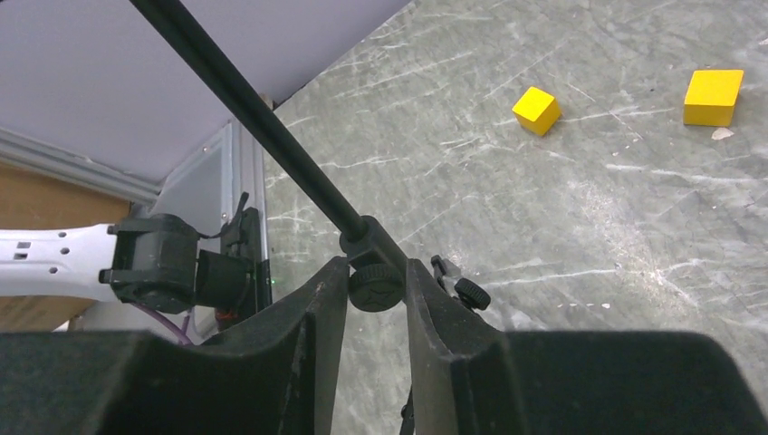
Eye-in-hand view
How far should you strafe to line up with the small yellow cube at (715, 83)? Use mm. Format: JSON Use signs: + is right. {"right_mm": 209}
